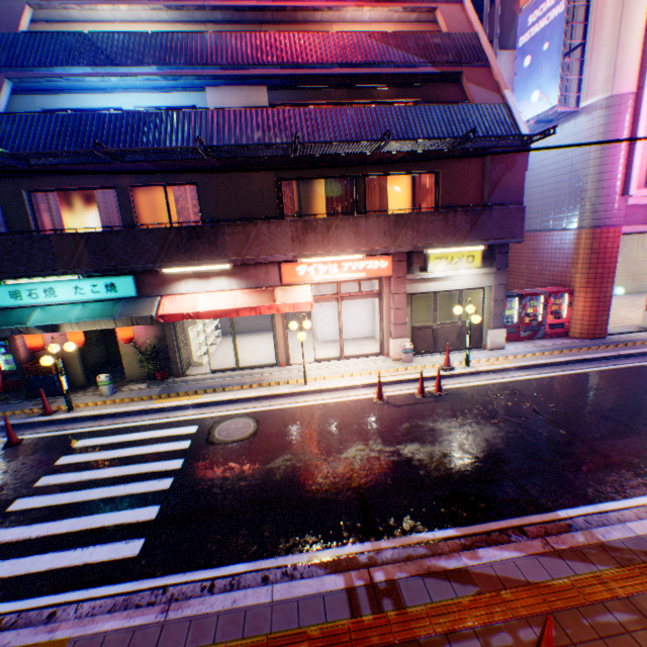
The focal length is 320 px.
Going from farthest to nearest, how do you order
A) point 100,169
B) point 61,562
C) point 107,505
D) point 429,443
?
1. point 100,169
2. point 429,443
3. point 107,505
4. point 61,562

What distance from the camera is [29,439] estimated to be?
9.17m

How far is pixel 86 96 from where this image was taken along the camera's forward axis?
11344 mm

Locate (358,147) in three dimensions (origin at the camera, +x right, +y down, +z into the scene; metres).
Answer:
(1.08, -5.47, 10.02)

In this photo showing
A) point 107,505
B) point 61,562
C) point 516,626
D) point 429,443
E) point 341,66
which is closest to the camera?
point 516,626

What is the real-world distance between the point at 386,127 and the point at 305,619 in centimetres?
1202

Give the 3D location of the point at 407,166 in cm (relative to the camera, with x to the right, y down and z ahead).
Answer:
(300, -558, 1148)

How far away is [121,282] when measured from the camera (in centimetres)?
1090

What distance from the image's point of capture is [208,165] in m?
10.3

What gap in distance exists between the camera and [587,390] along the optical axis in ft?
32.0

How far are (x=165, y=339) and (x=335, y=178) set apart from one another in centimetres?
863

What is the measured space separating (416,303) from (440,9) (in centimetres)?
1185

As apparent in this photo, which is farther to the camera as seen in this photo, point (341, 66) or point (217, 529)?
point (341, 66)

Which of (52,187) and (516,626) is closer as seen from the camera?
(516,626)

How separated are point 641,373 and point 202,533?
44.8 feet

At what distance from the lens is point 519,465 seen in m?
6.83

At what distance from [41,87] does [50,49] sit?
1231mm

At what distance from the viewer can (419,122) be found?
1055 centimetres

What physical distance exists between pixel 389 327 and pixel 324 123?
24.3 feet

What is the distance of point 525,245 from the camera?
16.0 m

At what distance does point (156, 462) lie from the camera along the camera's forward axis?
25.4ft

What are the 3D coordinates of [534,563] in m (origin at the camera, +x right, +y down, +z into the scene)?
(2.99, 3.40, 4.59)

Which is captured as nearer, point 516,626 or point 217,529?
point 516,626
